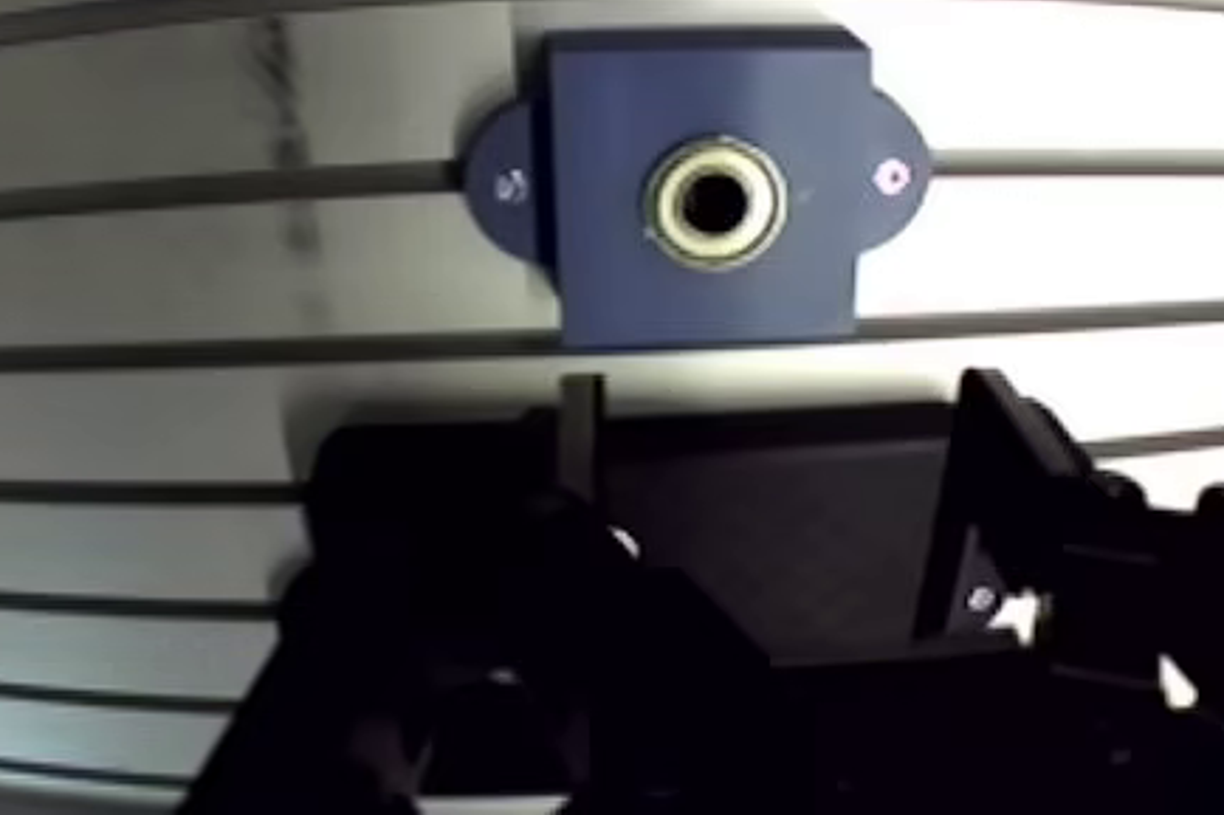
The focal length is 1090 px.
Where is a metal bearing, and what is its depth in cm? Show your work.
Location: (717, 184)
Endpoints: (647, 203), (785, 203)
Apparent span = 785 - 647 = 138 px
Physical span: about 3.3 cm
Depth = focal length * physical span / apparent span = 1090 * 3.3 / 138 = 26.1 cm
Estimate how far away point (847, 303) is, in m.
0.270
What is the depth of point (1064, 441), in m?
0.145
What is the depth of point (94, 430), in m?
0.308
